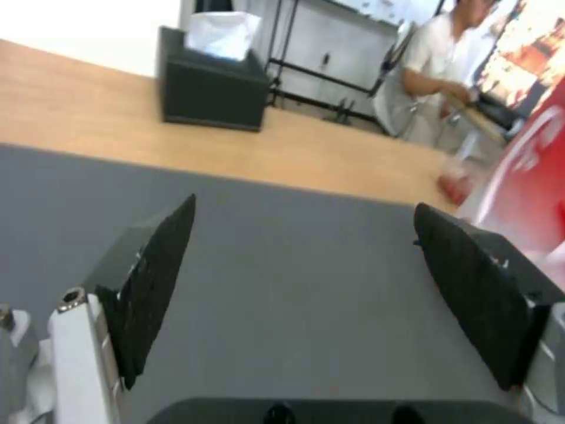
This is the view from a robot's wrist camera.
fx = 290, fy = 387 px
Operator: Distance of the spot at pixel 231,145 from camera < 100 centimetres? Yes or no?
Robot: Yes.
Operator: How far back from the lens is the spot at pixel 387,304? Measure in centimetres. A rough figure will do.
Robot: Around 47 centimetres.
Operator: Depth reading at the spot at pixel 362,60? Measure in centimetres. A rough figure will do.
Robot: Around 288 centimetres.
Operator: What is the direct line distance between the spot at pixel 392,347 and the spot at pixel 389,18? Measure in centimetres. A rough figure will do.
Robot: Around 274 centimetres.
Operator: Compared with the spot at pixel 389,18, is the spot at pixel 365,215 closer to the camera? Yes or no?
Robot: Yes.
Operator: Say the depth of the spot at pixel 392,347. Measure in centimetres. A rough figure will do.
Robot: Around 42 centimetres.
Operator: Let me know the depth of the spot at pixel 227,217. Measure in centimetres. A rough figure will do.
Robot: Around 46 centimetres.
